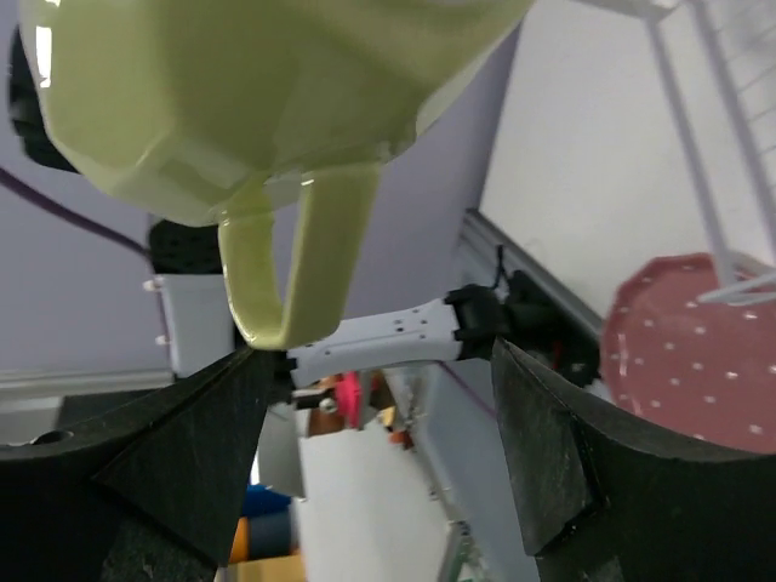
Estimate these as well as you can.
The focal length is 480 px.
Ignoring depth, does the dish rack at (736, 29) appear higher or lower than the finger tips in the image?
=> higher
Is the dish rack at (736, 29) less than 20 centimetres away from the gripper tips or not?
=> no
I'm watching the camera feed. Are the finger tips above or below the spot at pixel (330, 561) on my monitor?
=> above
